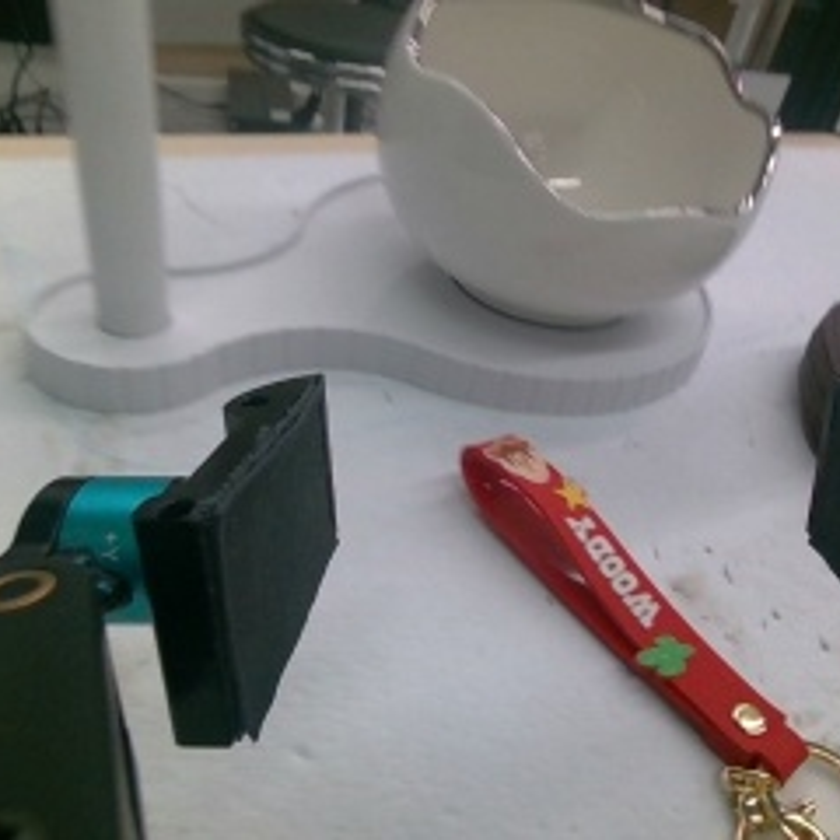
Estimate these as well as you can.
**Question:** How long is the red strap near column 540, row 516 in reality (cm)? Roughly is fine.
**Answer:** 11 cm.

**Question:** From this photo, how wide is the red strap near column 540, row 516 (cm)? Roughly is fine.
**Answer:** 2 cm.

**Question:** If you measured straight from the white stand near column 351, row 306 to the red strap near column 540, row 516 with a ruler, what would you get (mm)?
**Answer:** 107 mm.

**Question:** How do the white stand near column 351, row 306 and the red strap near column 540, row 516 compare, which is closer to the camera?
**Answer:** The red strap.

